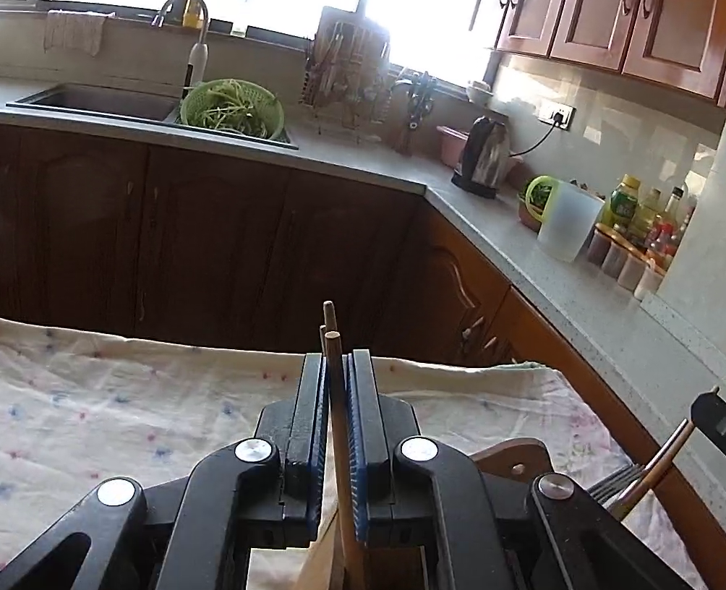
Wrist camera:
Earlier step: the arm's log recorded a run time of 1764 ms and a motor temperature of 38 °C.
> What's the camera's distance to the green colander at x=232, y=108 in cm?
approx. 118.1 centimetres
> The white jug at x=567, y=231 closer than 40 centimetres to the lens? Reply YES or NO.
NO
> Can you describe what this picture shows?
A black gripper holds thin wooden sticks above a patterned cloth, with a counter, a sink and dark wooden cabinets behind it.
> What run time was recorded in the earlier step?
The recorded run time was 1764 ms.
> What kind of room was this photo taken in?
It was taken in a kitchen.
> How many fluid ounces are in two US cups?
16 fluid ounces
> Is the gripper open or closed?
The gripper is closed around thin wooden sticks.
